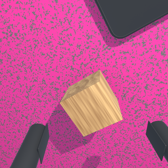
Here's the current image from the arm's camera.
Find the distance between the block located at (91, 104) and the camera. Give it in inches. Somewhere near 4.7 inches.
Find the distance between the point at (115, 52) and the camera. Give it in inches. Somewhere near 5.6 inches.
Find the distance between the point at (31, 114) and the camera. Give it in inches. Somewhere near 7.0 inches.
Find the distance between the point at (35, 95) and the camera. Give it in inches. Somewhere near 6.7 inches.
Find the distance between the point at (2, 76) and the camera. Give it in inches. Somewhere near 6.5 inches.
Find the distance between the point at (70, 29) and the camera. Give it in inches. Somewhere near 5.5 inches.
